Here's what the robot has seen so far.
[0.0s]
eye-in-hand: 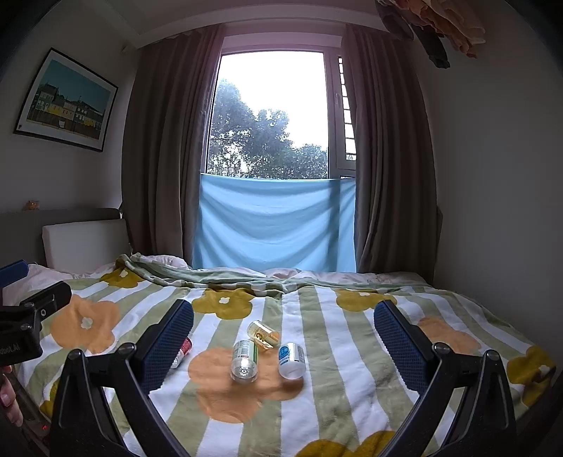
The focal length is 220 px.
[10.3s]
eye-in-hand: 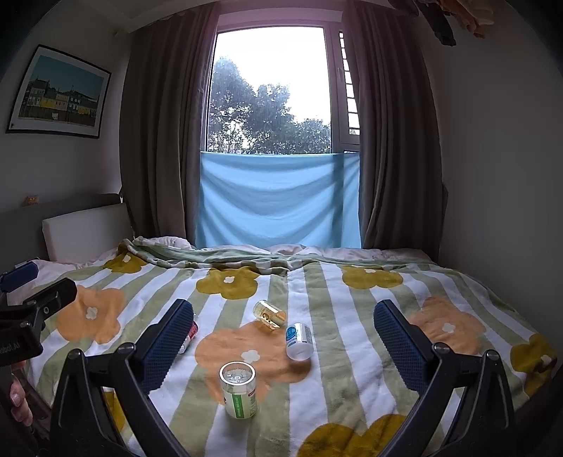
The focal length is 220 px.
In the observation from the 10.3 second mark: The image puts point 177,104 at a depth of 97.5 centimetres.
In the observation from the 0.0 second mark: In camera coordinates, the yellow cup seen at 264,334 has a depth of 49.9 centimetres.
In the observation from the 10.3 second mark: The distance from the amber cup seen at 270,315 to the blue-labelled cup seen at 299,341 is 13.9 centimetres.
